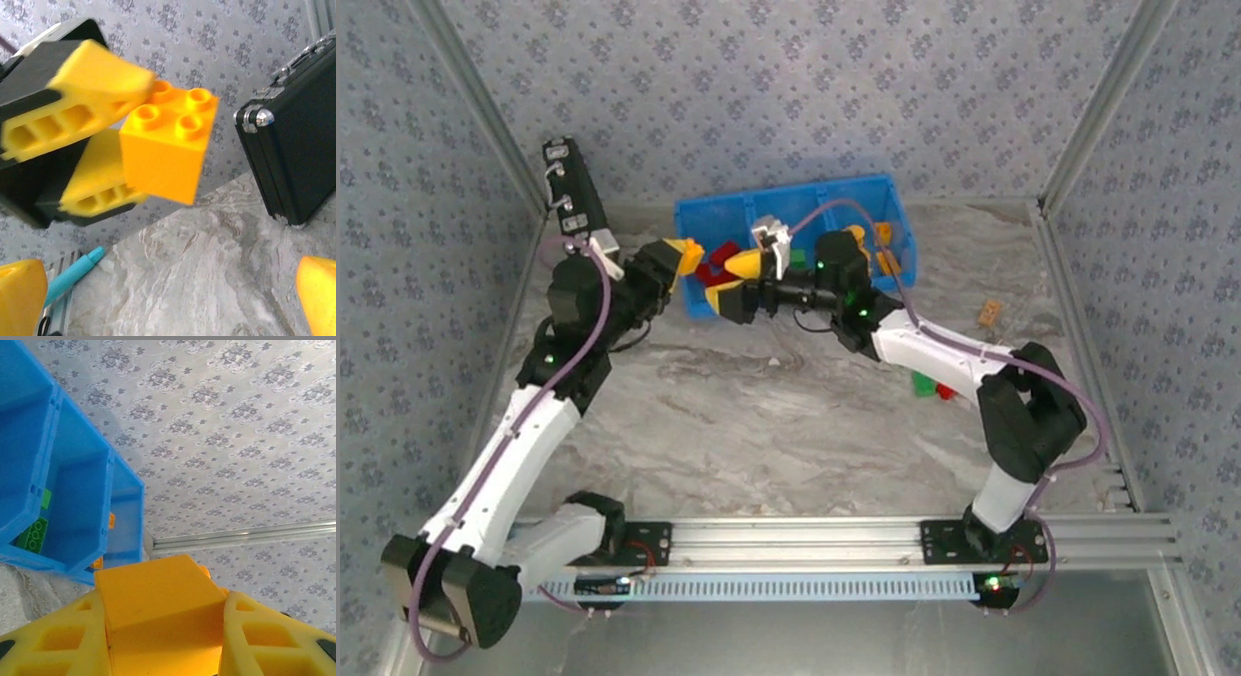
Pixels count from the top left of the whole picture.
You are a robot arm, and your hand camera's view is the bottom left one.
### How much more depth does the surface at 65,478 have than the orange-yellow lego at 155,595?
Around 416mm.

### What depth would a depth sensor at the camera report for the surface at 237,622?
Around 70mm.

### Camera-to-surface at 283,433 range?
Around 589mm.

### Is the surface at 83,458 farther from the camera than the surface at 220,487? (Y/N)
N.

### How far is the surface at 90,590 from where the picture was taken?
Around 566mm.

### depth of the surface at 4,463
Around 328mm.

